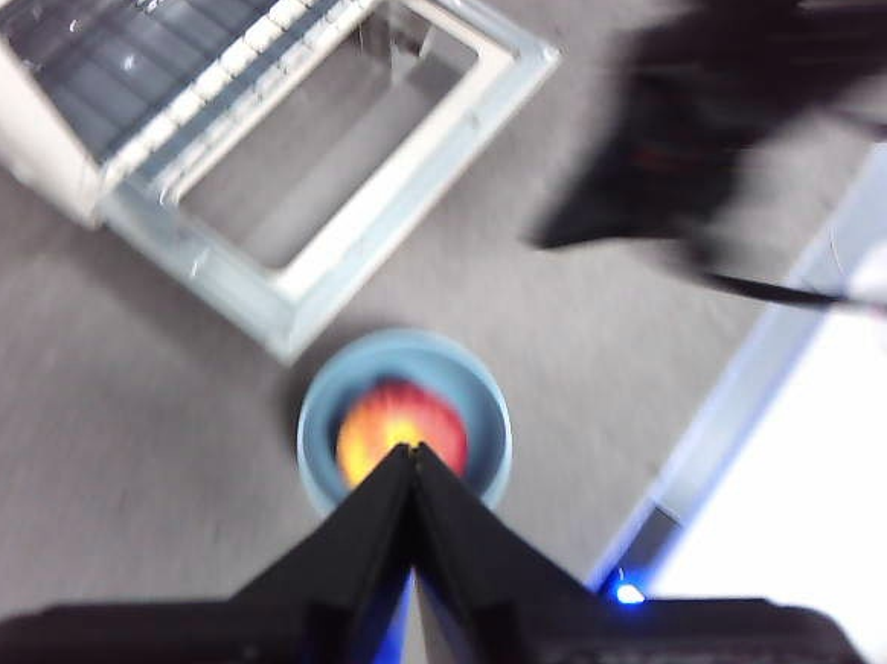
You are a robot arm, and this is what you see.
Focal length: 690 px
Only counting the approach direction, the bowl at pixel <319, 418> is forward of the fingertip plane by 0.246 m.
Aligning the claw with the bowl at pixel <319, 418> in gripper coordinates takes 0.054 m to the left and 0.121 m down.
